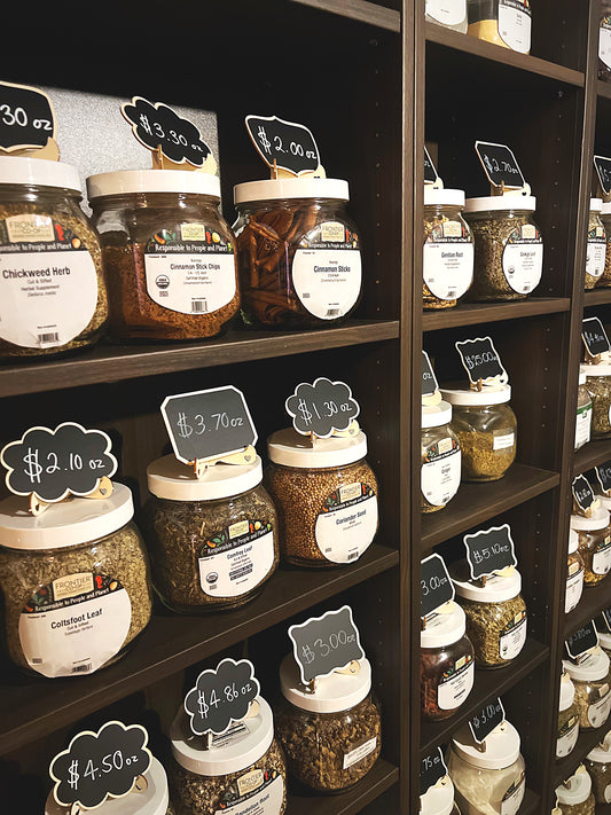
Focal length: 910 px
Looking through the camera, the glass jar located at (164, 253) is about 87.9 cm away.
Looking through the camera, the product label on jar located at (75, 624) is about 85.4 cm away.
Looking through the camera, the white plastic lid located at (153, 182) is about 88.4 cm away.
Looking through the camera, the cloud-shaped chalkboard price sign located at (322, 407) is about 107.8 cm away.
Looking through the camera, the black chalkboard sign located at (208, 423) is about 98.5 cm away.
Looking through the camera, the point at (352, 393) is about 115.1 cm away.
